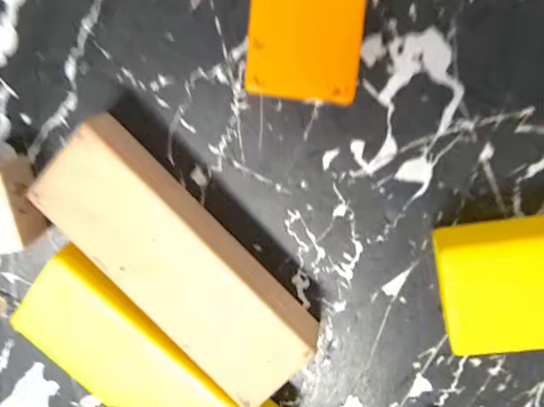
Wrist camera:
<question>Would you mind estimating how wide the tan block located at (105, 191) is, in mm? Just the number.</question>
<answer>32</answer>
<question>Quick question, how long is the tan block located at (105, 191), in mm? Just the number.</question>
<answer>88</answer>
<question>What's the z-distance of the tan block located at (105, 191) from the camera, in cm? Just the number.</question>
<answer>14.7</answer>
